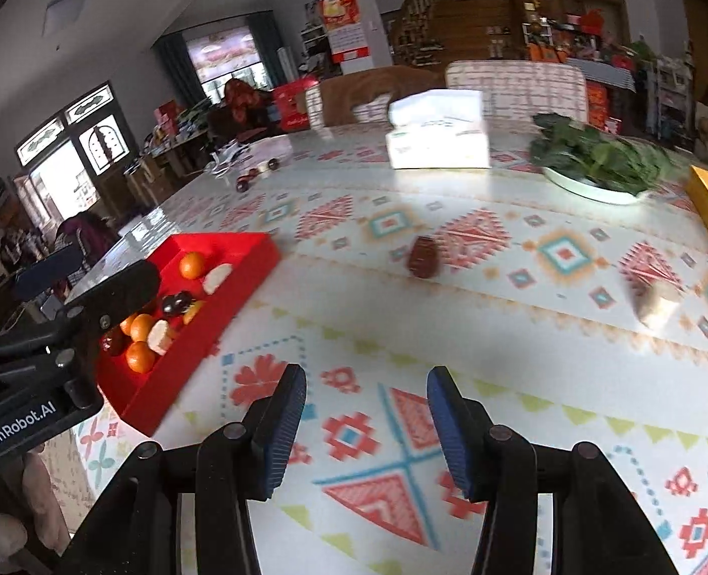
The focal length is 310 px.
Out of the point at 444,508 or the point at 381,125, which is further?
the point at 381,125

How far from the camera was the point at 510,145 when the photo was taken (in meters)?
0.408

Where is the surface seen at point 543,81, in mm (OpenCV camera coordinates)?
(492, -551, 562)

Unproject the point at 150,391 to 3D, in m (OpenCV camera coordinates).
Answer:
(-0.165, 0.083, 0.199)

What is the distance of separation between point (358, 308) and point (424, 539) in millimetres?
173

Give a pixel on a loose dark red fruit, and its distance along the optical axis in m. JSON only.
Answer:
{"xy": [424, 257], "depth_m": 0.232}

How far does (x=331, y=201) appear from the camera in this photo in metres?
0.394

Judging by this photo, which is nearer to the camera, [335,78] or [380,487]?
[380,487]

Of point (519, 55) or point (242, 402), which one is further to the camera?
point (519, 55)

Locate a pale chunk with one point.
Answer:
(657,302)

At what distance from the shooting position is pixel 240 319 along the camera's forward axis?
27.3 centimetres

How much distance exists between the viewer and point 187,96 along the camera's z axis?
410.2 centimetres

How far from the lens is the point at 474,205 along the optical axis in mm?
304

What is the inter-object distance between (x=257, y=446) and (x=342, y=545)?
0.106m

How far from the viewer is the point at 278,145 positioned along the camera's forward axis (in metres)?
0.762

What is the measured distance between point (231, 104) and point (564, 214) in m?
3.697

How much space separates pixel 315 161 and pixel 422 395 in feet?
1.616

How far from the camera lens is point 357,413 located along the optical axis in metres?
0.178

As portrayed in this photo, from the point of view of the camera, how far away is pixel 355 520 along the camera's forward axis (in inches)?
5.07
